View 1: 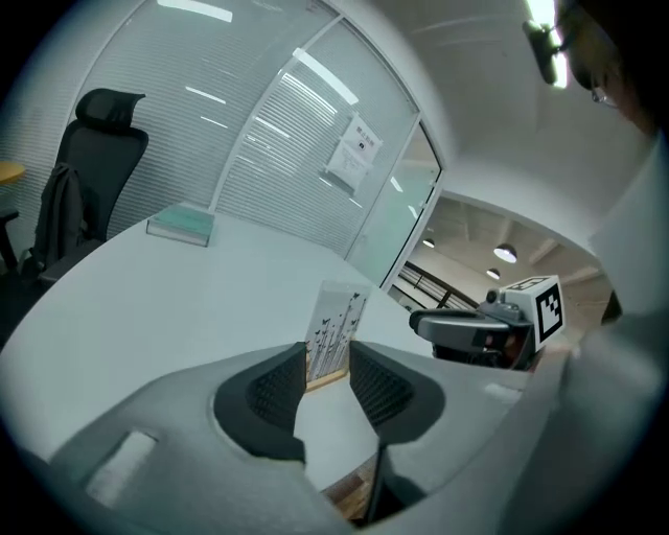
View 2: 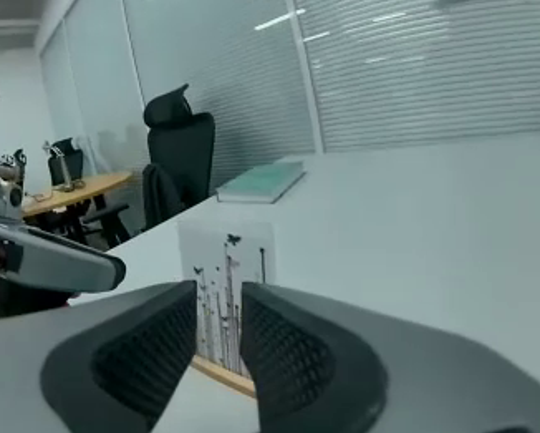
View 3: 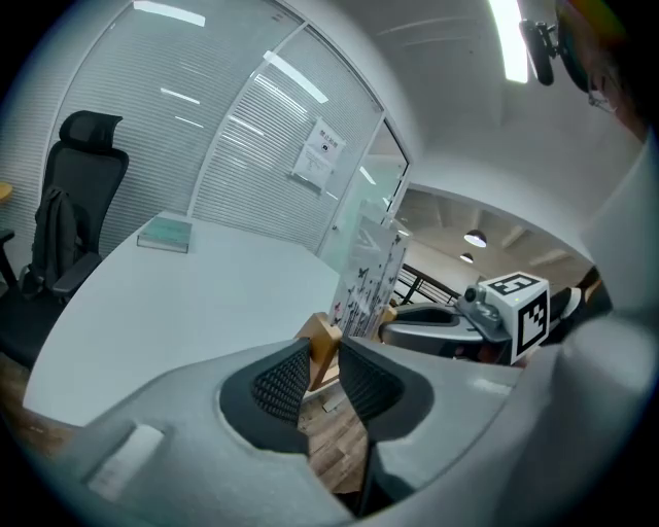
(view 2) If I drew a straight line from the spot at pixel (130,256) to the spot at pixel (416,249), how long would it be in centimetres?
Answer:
49cm
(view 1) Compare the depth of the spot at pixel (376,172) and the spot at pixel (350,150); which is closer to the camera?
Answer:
the spot at pixel (350,150)
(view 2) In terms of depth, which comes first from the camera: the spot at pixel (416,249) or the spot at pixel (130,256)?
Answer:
the spot at pixel (416,249)
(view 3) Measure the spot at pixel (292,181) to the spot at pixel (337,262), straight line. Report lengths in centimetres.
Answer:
111cm
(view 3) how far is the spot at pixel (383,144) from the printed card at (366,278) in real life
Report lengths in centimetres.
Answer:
200cm
